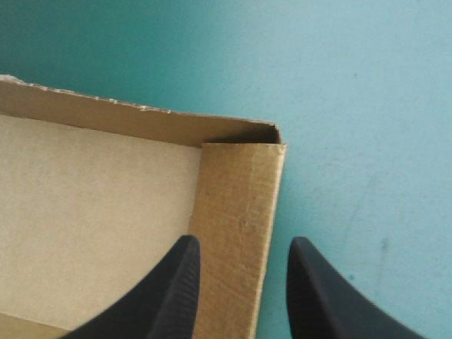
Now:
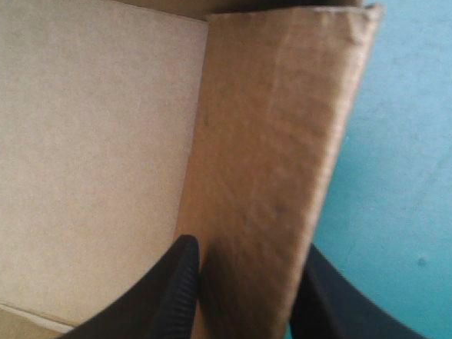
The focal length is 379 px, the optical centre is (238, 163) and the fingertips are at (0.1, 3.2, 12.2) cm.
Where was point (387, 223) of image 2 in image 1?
[329, 255]
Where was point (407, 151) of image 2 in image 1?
[332, 213]
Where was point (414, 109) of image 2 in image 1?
[332, 191]
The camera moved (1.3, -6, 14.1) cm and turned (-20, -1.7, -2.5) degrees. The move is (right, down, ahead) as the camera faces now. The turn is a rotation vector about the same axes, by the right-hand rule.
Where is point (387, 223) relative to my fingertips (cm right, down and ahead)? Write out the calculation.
In image 1: (329, 255)
Lens distortion: small
Corrected for the turn = (329, 255) rotated by (20, 1.7, 2.5) degrees = (338, 125)
Parallax in y = 125 - 223 = -98 px
Pixels from centre = 125 - 163 = -38 px
Depth = (focal length * move down - pixels from centre * move ahead) / parallax = (379 * (-6) - (-38) * 14.1) / (-98) = (-2274 - (-535.8)) / (-98) = -1738.2 / (-98) = 17.7 cm
Right of the camera = (x - centre x) * depth / focal length = (387 - 238) * 17.7 / 379 = 7.0 cm
Down from the camera = (y - centre y) * depth / focal length = (223 - 163) * 17.7 / 379 = 2.8 cm
From the fingertips = (right, down, depth) - fingertips = (7.0, 2.8, 17.7) - (0.1, 3.2, 12.2) = (6.9, -0.4, 5.5) cm
If I closed now, would that point be between the fingertips? no
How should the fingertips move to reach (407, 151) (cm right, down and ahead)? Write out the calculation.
In image 1: (332, 213)
Lens distortion: small
Corrected for the turn = (332, 213) rotated by (20, 1.7, 2.5) degrees = (346, 83)
Parallax in y = 83 - 151 = -68 px
Pixels from centre = 83 - 163 = -80 px
Depth = (focal length * move down - pixels from centre * move ahead) / parallax = (379 * (-6) - (-80) * 14.1) / (-68) = (-2274 - (-1128)) / (-68) = -1146 / (-68) = 16.9 cm
Right of the camera = (x - centre x) * depth / focal length = (407 - 238) * 16.9 / 379 = 7.5 cm
Down from the camera = (y - centre y) * depth / focal length = (151 - 163) * 16.9 / 379 = -0.5 cm
From the fingertips = (right, down, depth) - fingertips = (7.5, -0.5, 16.9) - (0.1, 3.2, 12.2) = (7.4, -3.7, 4.7) cm
If I closed now, would that point be between the fingertips? no
